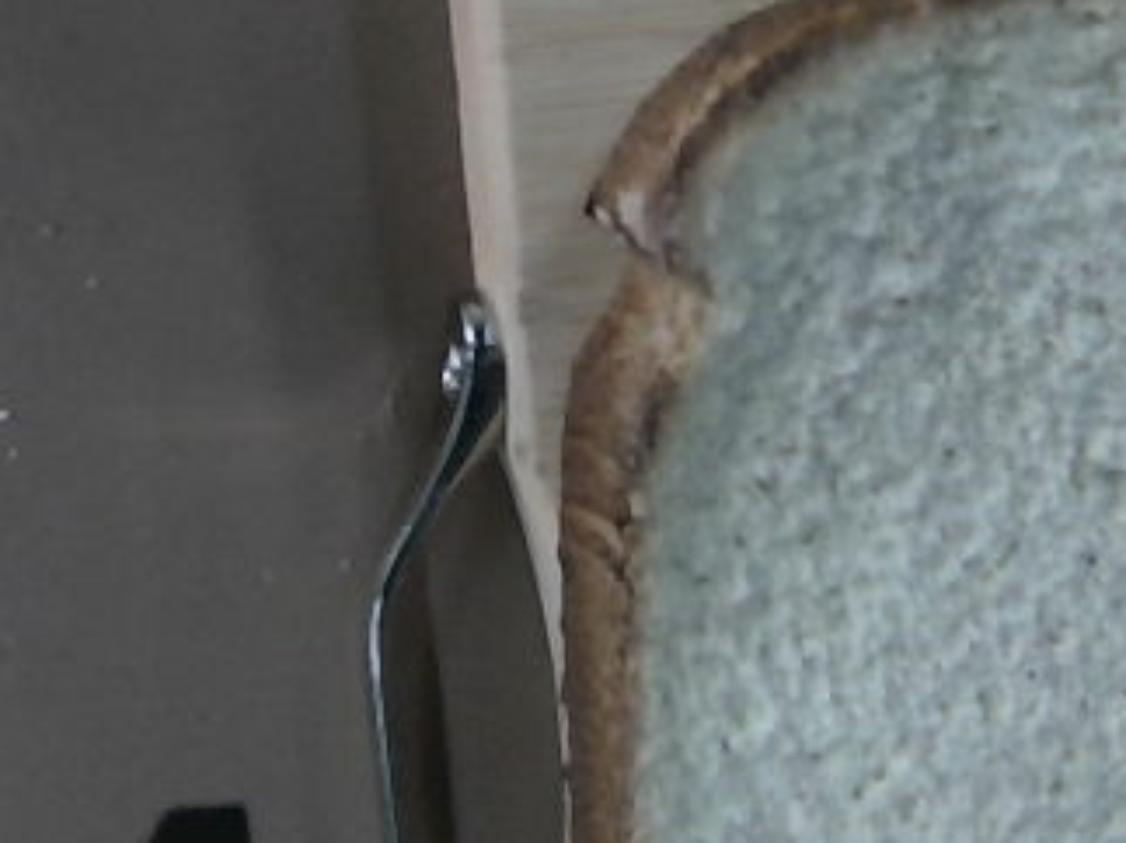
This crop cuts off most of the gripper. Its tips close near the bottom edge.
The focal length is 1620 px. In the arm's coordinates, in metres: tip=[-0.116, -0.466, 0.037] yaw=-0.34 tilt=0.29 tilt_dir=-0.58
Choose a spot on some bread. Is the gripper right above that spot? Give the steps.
Bread: pixel (1005, 395)
Spot straight below the gripper: (678, 752)
Offset right in the image ≈ 0.038 m
Offset up in the image ≈ 0.036 m
Image right, in the arm's axes = (cos(yaw), sin(yaw)) = (cos(-0.34), sin(-0.34)) = (0.943, -0.333)
Image up, in the arm's axes = (-sin(yaw), cos(yaw)) = (0.333, 0.943)
Move = offset right * image right + offset up * image up = 0.038 * (0.943, -0.333) + 0.036 * (0.333, 0.943) = (0.048, 0.021) m
New position = tip + move = (-0.116, -0.466) + (0.048, 0.021) = (-0.068, -0.445) m
Distance to move = sqrt(0.048^2 + 0.021^2) = 0.052 m
Lined up (within 0.02 m)? 0.052 >= 0.02, so no
